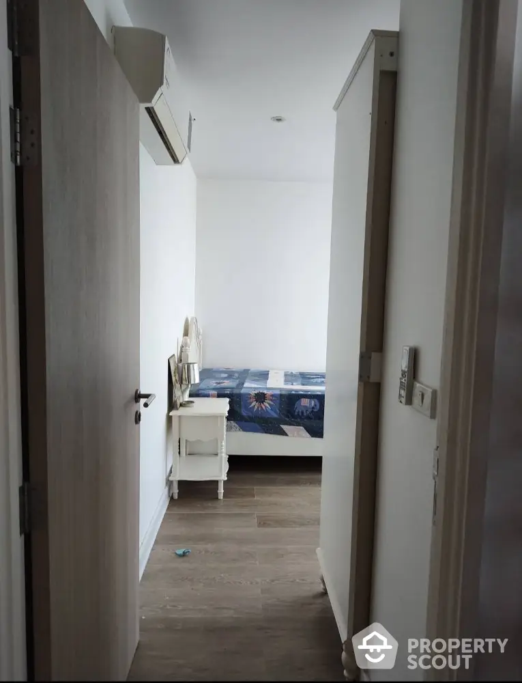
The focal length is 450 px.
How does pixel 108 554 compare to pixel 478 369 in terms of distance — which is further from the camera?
pixel 108 554

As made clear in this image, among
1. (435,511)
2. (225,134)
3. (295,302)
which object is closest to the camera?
(435,511)

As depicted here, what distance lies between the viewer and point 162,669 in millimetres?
862

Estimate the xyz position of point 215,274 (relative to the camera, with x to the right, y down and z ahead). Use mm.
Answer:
(-467, -697, 4711)

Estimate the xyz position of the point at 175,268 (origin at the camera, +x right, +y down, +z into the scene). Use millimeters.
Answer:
(-628, -535, 3346)

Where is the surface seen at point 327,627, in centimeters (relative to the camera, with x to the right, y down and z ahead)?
(25, 110, 175)

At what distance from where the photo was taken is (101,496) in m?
1.26

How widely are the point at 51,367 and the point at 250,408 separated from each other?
2554mm

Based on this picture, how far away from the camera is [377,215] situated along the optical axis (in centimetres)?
137

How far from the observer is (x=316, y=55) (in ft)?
7.06

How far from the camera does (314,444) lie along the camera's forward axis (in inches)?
135

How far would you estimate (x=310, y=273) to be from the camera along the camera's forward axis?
474 centimetres

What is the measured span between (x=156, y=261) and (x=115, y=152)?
1286 mm

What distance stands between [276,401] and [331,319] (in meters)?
1.62

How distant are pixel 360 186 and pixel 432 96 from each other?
1.46ft

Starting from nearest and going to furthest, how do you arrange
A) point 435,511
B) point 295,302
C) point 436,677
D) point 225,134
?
point 436,677 < point 435,511 < point 225,134 < point 295,302

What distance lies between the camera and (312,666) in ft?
2.62

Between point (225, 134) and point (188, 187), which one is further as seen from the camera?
point (188, 187)

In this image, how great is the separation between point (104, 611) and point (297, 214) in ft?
13.4

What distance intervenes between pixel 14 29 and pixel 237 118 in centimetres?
224

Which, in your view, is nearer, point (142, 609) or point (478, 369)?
point (478, 369)

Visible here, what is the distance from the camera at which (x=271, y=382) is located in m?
3.90

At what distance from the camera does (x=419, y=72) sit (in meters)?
1.16
